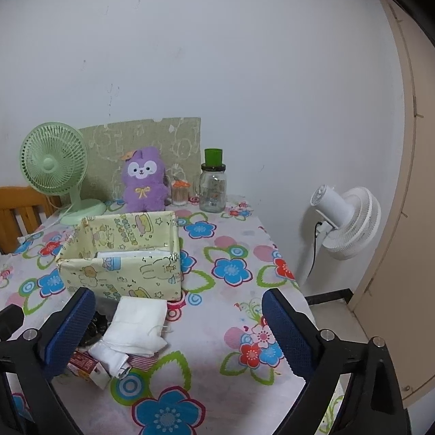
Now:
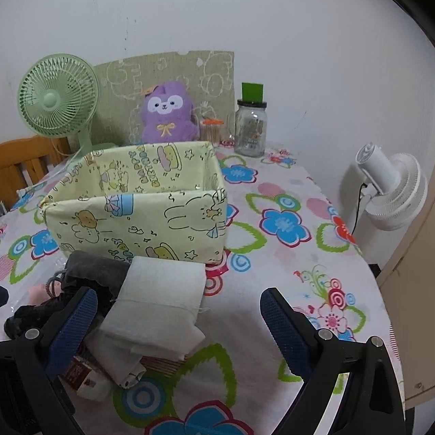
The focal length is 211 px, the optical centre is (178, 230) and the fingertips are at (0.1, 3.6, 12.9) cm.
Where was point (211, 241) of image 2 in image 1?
[171, 285]
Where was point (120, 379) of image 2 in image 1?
[114, 372]
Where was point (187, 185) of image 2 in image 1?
[158, 243]
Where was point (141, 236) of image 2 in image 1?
[125, 283]
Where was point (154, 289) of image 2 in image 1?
[134, 316]
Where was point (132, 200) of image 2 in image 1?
[120, 261]
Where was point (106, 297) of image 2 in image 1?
[104, 322]
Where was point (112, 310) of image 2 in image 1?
[108, 329]
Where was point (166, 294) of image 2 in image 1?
[142, 318]
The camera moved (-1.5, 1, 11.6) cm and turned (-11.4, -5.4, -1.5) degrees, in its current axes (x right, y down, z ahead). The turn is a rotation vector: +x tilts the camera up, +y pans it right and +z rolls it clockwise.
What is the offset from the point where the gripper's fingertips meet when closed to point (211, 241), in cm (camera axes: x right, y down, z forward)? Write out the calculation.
In image 1: (171, 285)
Lens distortion: small
With the camera's turn undone = (171, 285) rotated by (11.4, 5.4, 1.5) degrees = (190, 242)
Shift in x = 190 - 211 = -21 px
Pixels from centre = 190 - 178 = 12 px
Depth = (focal length · move right - pixels from centre · move ahead) / shift = (211 · (-1.5) - 12 · 11.6) / (-21) = (-316.5 - 139.2) / (-21) = -455.7 / (-21) = 21.7 cm
Right of the camera = (x - centre x) · depth / focal length = (211 - 178) · 21.7 / 211 = 3.4 cm
Down from the camera = (y - centre y) · depth / focal length = (241 - 230) · 21.7 / 211 = 1.1 cm
Offset = (right, down, depth) - fingertips = (3.4, 1.1, 21.7) - (0.1, 3.6, 12.9) = (3.3, -2.5, 8.8) cm
Is that point where the fingertips would close? no
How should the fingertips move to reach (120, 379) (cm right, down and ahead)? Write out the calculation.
In image 1: (114, 372)
Lens distortion: too large to triangulate
Depth ≈ 13.5 cm
Right of the camera ≈ -4.8 cm
Down from the camera ≈ 12.1 cm
Offset = (right, down, depth) - fingertips = (-4.8, 12.1, 13.5) - (0.1, 3.6, 12.9) = (-4.9, 8.5, 0.6) cm
Is that point where the fingertips would close? no
